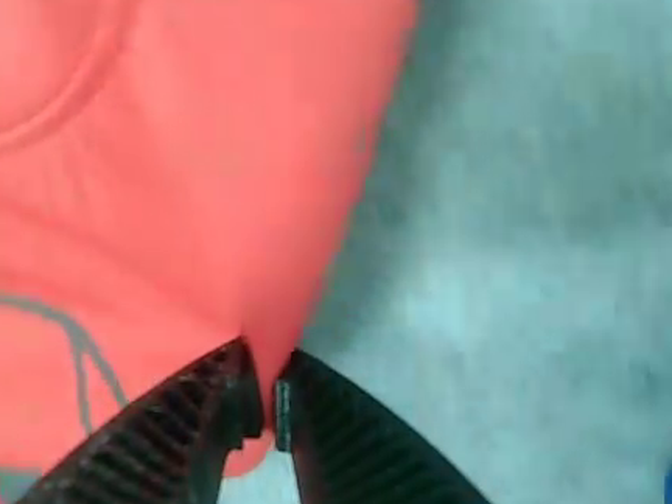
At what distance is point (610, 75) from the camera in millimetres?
124

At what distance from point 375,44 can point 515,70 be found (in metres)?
0.027

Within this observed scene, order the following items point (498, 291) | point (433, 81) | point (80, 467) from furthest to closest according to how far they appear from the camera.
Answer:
point (498, 291) → point (433, 81) → point (80, 467)

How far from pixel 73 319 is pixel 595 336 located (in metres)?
0.116

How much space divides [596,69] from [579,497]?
0.117 meters

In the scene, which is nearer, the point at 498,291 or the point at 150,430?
the point at 150,430

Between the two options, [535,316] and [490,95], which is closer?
[490,95]

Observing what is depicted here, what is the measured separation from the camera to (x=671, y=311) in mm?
153

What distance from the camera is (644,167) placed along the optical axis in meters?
0.134

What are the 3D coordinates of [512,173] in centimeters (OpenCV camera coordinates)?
(3.3, -1.5, 13.6)

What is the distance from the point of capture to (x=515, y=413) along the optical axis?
17.2cm

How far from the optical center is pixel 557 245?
0.474 feet

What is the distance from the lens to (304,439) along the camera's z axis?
114mm

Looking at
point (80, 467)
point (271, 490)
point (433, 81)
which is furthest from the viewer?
point (271, 490)

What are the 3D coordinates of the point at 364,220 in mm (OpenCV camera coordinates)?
(6, -6, 143)

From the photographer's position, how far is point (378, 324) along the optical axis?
158 millimetres

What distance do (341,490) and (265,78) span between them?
0.066 metres

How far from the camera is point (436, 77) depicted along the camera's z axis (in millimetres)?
126

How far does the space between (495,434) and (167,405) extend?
0.309 ft

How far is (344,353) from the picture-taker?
163mm

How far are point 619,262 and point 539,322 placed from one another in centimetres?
2.1

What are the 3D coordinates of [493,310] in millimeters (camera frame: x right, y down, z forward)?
(34, 13, 154)
